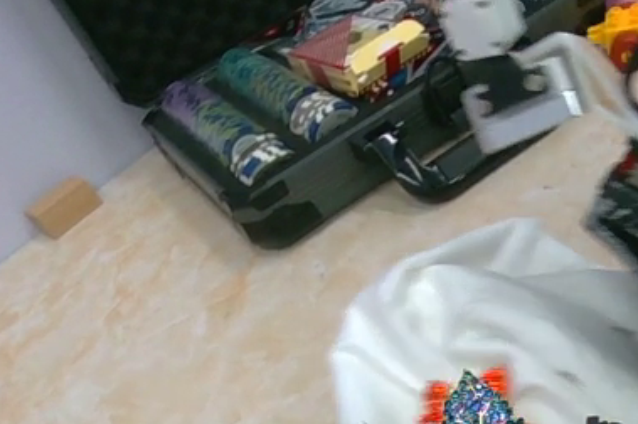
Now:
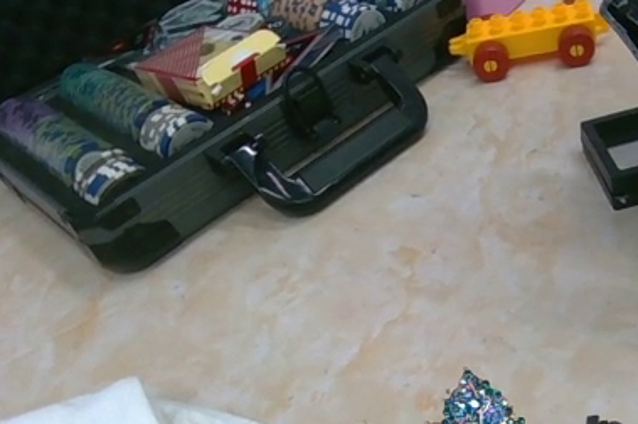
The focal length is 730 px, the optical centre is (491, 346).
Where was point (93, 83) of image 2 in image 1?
[249, 68]
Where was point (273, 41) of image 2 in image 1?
[417, 30]
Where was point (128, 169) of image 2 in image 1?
[280, 152]
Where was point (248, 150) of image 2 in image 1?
[389, 138]
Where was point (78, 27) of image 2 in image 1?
[236, 14]
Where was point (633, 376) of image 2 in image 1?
out of view
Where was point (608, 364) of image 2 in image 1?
out of view
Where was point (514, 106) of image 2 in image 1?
out of view
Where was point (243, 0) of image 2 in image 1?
out of view
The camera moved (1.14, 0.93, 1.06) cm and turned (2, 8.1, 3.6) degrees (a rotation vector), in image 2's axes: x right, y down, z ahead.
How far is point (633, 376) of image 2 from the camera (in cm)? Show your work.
Same point in image 1: out of view, so can't triangulate
Depth by eye ≈ 33.7 cm
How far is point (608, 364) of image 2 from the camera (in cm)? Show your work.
Same point in image 1: out of view, so can't triangulate
Depth by eye ≈ 34.5 cm
